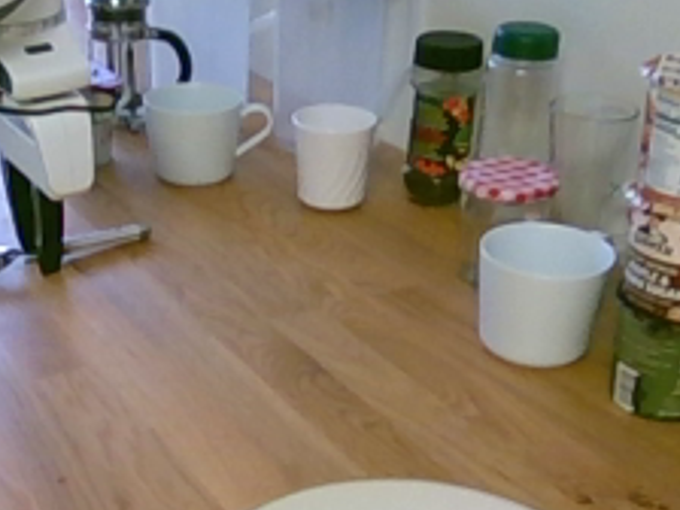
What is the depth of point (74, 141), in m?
0.894
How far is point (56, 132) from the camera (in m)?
0.885
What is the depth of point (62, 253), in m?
1.007
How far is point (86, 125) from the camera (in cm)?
89.5
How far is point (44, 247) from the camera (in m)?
0.993
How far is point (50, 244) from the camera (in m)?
0.994
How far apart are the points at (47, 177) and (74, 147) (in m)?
0.032
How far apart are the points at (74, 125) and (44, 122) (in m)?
0.024
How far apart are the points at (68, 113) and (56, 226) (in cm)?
12.2
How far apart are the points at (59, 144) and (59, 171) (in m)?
0.021
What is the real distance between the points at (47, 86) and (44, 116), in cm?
2.3
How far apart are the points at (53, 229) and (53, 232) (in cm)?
0.3
